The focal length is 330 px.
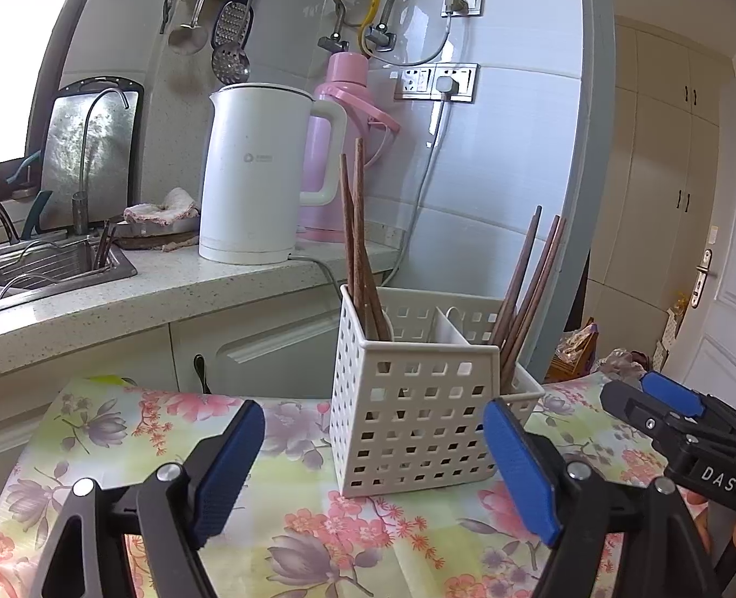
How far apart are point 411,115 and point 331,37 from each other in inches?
13.39

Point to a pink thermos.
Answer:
(318, 156)

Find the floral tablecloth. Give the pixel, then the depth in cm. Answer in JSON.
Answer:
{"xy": [322, 546], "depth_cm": 18.4}

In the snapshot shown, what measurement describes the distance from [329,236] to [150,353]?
395 mm

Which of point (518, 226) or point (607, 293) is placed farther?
point (607, 293)

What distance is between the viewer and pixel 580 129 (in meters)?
0.435

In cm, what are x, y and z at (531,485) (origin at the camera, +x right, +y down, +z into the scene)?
(4.2, 4.8, 6.9)

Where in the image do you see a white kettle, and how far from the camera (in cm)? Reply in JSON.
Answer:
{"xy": [255, 174], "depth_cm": 39.6}

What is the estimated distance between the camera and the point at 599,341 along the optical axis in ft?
6.253

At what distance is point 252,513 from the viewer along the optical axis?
19.7cm

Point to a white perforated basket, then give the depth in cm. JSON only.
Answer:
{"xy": [414, 428], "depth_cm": 20.6}

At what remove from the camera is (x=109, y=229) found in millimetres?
361

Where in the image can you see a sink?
[41, 271]

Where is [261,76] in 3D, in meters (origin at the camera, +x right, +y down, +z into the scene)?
(-0.261, -0.550, 0.655)

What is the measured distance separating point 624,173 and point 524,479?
7.938 feet

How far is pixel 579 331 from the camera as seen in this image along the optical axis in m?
1.596

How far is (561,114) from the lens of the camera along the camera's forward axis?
0.429 m

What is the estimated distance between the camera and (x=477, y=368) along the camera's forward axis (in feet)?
0.639

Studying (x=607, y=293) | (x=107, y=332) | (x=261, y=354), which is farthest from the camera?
(x=607, y=293)

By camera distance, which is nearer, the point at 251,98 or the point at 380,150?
the point at 251,98

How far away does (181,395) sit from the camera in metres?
0.300

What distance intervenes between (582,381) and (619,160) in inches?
79.84
